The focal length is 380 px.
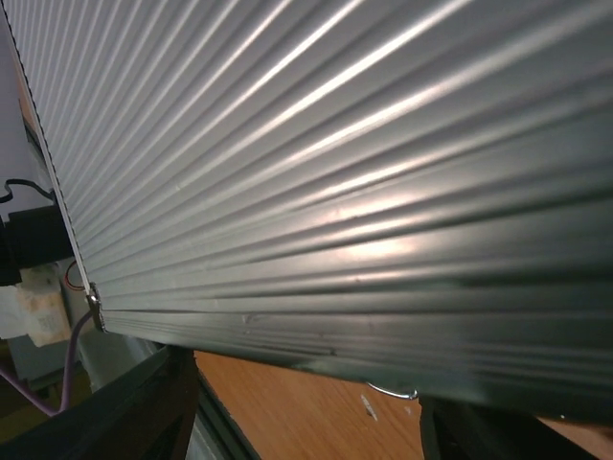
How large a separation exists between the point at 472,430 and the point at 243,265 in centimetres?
5.0

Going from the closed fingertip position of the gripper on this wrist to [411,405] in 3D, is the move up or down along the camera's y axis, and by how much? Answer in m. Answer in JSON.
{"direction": "down", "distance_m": 0.026}

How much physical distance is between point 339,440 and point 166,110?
0.146m

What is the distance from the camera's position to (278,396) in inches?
7.45

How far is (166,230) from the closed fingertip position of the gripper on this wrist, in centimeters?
4.8

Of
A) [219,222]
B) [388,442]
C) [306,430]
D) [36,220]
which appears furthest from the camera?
[36,220]

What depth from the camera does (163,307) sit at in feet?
0.318

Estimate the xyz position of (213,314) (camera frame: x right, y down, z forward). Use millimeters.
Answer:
(-21, 20, 85)

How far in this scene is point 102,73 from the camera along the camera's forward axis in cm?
8.8

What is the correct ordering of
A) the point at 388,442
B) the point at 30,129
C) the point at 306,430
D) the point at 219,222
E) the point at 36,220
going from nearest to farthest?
1. the point at 219,222
2. the point at 388,442
3. the point at 306,430
4. the point at 36,220
5. the point at 30,129

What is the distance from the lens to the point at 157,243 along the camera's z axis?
9.4 cm

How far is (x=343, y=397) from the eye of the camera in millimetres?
149

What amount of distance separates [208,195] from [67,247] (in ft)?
1.328

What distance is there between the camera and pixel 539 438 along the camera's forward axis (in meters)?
0.053

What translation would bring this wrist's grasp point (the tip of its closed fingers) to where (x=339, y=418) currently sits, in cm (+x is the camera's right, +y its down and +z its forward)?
(1.2, 4.6, 5.9)

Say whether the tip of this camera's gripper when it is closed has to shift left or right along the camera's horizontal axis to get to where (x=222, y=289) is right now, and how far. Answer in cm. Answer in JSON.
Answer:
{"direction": "left", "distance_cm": 2.0}

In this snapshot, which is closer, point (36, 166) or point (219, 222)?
point (219, 222)

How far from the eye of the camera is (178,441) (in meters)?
0.083

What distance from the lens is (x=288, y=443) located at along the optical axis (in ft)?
0.634

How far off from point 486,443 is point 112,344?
0.523m

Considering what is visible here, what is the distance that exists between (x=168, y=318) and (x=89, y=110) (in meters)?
0.058

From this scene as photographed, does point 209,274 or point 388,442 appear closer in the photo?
point 209,274

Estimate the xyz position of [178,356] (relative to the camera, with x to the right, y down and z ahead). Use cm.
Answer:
(-2.8, 2.9, 8.3)

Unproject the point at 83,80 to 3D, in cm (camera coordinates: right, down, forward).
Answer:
(-5.7, -3.8, 9.4)

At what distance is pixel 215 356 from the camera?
23.9cm

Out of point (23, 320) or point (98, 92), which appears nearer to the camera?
point (98, 92)
